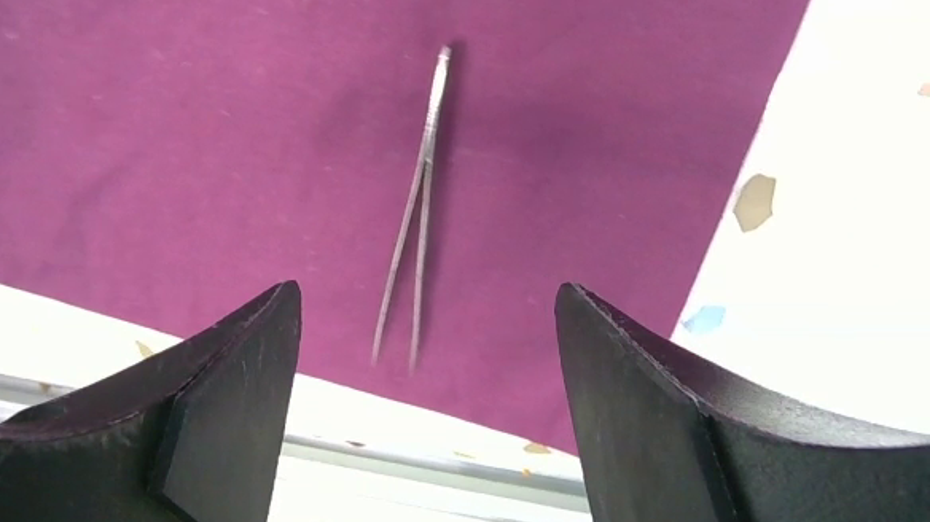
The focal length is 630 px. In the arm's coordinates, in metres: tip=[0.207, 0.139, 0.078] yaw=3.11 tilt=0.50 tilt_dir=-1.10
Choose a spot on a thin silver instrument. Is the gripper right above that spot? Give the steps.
Thin silver instrument: at (425, 161)
Spot straight below the gripper: (482, 190)
Offset right in the image ≈ -0.019 m
Offset up in the image ≈ 0.009 m
Image right, in the arm's axes = (cos(yaw), sin(yaw)) = (cos(3.11), sin(3.11)) = (-1.000, 0.032)
Image up, in the arm's axes = (-sin(yaw), cos(yaw)) = (-0.032, -1.000)
Move = offset right × image right + offset up × image up = -0.019 × (-1.000, 0.032) + 0.009 × (-0.032, -1.000) = (0.019, -0.010) m
New position = tip + move = (0.207, 0.139) + (0.019, -0.010) = (0.226, 0.129) m
Length of the move = √(0.019² + (-0.010)²) = 0.021 m
Lined up (within 0.02 m)? 0.021 ≥ 0.02, so no
